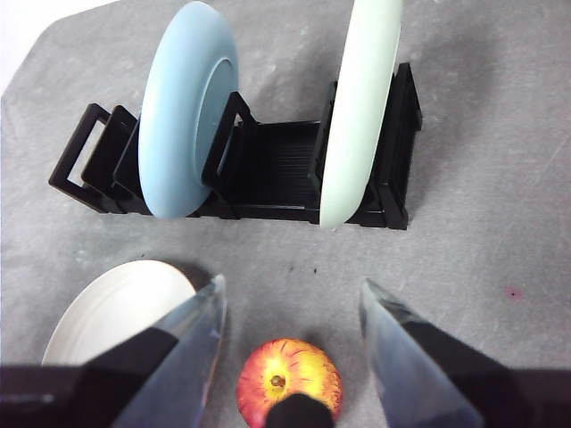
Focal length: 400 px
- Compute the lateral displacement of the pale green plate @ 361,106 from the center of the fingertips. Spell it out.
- right thirty-eight millimetres
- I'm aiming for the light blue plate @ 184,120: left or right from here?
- left
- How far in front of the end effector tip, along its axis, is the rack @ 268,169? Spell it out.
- three hundred thirteen millimetres
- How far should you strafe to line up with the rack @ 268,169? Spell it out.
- left twenty-five millimetres
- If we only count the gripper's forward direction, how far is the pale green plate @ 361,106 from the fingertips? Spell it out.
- one hundred thirteen millimetres
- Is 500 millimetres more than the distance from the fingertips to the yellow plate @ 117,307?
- yes
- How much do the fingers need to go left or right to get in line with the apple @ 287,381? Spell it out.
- left three millimetres
